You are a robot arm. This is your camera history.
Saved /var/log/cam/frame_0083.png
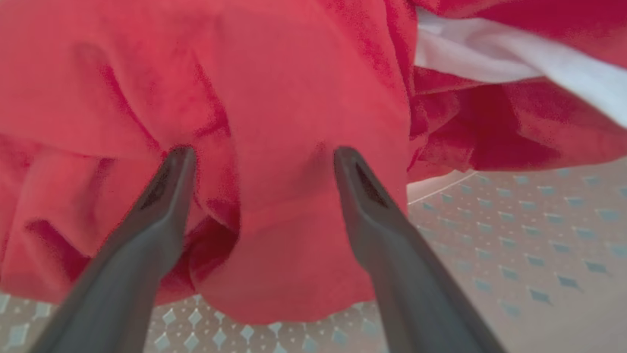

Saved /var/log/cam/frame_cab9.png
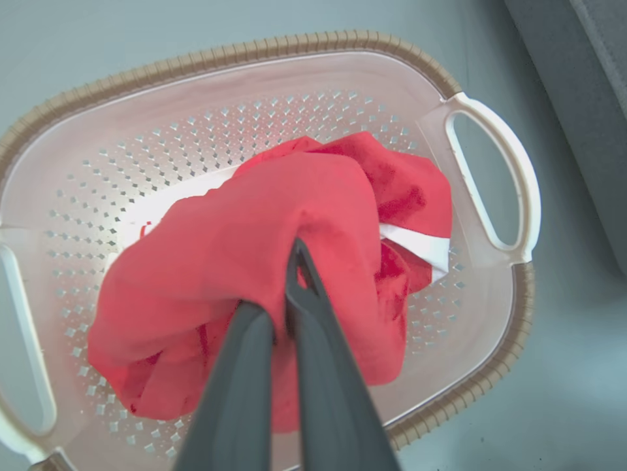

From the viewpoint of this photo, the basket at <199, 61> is 18.0 centimeters away.
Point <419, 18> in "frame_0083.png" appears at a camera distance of 15.0 centimeters.
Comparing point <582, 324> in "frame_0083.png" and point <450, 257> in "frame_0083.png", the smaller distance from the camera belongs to point <582, 324> in "frame_0083.png".
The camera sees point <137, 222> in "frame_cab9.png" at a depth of 29.0 centimeters.
